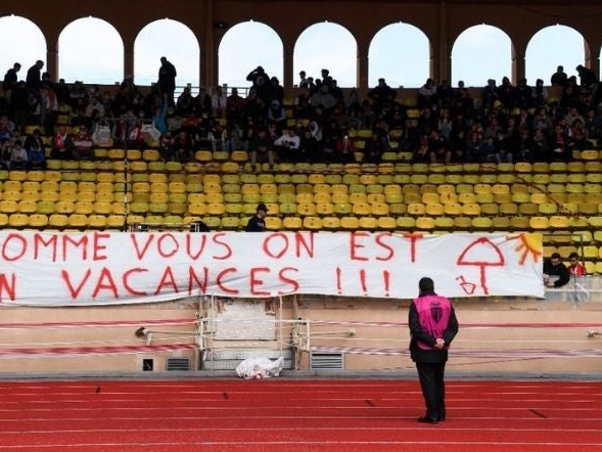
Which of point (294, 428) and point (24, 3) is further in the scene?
point (24, 3)

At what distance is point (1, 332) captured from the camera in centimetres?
1746

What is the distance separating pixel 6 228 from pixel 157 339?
6.87 m

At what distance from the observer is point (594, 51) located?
35.5 metres

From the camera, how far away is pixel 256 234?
60.2ft

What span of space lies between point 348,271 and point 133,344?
352cm

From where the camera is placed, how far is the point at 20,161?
26177mm

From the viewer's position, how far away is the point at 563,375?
17.4 metres

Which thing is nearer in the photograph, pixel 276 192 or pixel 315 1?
pixel 276 192

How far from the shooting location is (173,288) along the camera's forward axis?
1803 cm

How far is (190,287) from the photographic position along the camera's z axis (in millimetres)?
18017

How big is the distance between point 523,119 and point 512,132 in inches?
51.1

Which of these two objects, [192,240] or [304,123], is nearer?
[192,240]

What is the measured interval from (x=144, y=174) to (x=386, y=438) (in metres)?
16.1

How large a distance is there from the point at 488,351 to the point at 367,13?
1873 cm

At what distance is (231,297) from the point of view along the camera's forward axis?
59.2ft

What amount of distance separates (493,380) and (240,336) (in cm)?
385

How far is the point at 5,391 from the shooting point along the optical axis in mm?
15246

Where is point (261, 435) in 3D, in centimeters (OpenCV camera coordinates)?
(-39, 202, 1122)

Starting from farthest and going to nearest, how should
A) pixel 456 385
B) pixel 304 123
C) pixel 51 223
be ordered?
pixel 304 123 > pixel 51 223 > pixel 456 385

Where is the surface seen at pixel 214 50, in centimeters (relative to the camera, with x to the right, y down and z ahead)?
(-254, -512, 3399)

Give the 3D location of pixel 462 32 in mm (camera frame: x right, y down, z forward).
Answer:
(4833, -5799, 35043)

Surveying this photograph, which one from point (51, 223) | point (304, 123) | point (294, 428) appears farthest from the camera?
point (304, 123)
